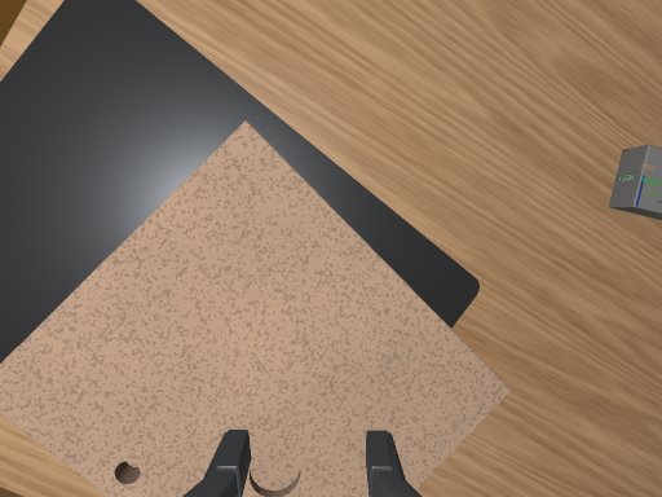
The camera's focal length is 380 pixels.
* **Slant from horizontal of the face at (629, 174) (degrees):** 90
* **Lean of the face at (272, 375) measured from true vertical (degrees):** 90
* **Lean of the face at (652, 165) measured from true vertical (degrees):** 89
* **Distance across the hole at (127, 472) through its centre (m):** 0.011
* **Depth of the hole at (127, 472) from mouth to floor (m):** 0.011
